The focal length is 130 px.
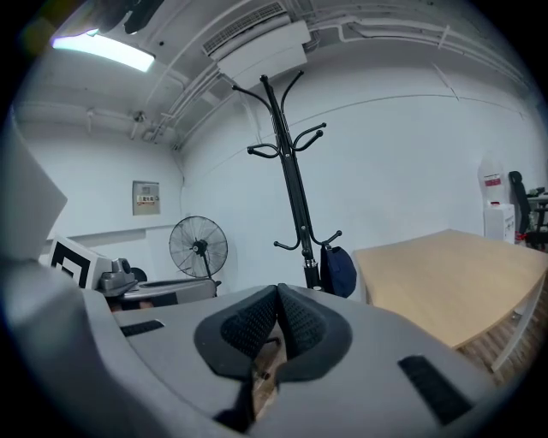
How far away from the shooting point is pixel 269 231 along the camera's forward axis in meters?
1.448

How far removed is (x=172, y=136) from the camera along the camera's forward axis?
1848mm

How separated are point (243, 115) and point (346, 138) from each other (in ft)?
4.640

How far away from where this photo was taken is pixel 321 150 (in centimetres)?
117.1

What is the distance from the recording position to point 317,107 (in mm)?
1140

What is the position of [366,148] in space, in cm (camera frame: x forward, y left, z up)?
(99.1, -85.9, 67.3)

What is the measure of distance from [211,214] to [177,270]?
1.187 m

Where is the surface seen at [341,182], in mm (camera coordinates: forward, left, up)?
(1115, -608, 344)

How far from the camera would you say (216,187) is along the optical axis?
1.765m

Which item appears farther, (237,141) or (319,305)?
(237,141)

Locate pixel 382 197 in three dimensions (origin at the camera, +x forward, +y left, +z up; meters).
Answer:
(0.967, -0.954, 0.199)

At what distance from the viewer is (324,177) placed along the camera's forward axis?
1.173m

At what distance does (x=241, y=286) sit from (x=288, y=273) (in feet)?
2.577

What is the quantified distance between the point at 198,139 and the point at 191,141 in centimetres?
25.0

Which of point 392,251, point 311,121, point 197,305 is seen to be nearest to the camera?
point 197,305

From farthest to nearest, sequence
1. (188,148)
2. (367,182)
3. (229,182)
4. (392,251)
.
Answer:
(188,148), (229,182), (367,182), (392,251)

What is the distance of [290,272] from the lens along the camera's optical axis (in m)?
1.371

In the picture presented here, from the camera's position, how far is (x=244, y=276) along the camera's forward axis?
5.379 ft

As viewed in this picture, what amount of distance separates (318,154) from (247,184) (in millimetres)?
870

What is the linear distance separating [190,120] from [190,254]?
7.352 ft

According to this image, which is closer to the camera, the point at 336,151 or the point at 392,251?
the point at 392,251

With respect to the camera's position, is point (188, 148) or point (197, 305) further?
point (188, 148)

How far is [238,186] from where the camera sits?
5.242 ft
